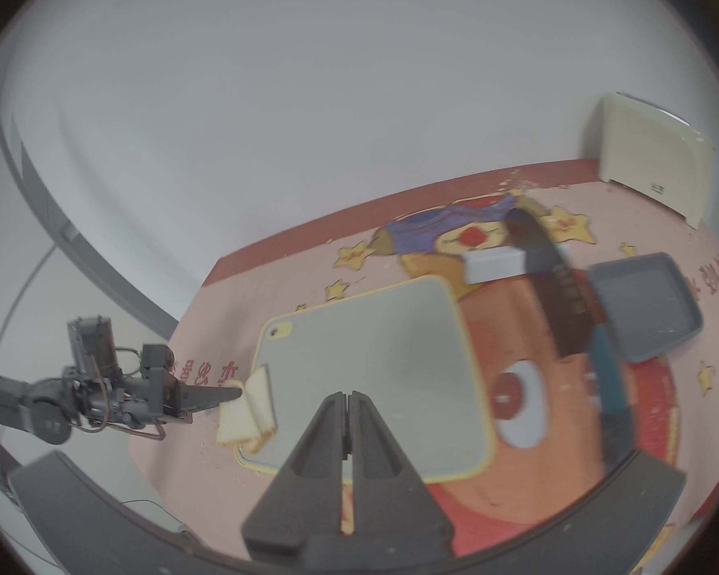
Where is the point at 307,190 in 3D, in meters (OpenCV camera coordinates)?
(-0.119, -0.223, 0.453)

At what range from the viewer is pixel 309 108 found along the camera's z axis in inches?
12.94

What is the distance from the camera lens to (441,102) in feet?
1.00

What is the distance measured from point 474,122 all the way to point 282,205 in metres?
0.46

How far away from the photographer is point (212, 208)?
49.8 centimetres

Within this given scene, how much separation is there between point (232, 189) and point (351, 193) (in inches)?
12.22

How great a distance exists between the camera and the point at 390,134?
14.12 inches

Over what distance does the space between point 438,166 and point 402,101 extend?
0.478 ft

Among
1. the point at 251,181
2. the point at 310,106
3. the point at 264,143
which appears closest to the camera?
the point at 310,106

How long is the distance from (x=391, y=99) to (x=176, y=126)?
1.661 ft

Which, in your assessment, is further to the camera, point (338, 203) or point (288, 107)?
point (338, 203)

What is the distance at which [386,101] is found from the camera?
317 mm

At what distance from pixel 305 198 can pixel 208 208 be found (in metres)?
0.30

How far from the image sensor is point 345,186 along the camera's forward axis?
439 millimetres

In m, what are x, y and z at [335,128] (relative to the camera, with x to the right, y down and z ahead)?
(-0.044, -0.314, 0.357)

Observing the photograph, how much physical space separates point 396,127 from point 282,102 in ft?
0.77

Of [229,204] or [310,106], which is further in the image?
[229,204]

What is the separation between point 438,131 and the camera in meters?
0.34

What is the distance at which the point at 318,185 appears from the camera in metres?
0.44

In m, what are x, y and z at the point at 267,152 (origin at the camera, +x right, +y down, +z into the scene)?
(-0.200, -0.300, 0.395)

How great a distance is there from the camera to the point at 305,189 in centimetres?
45.0

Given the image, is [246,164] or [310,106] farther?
[246,164]

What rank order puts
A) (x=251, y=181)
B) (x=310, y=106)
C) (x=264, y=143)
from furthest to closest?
(x=251, y=181) → (x=264, y=143) → (x=310, y=106)
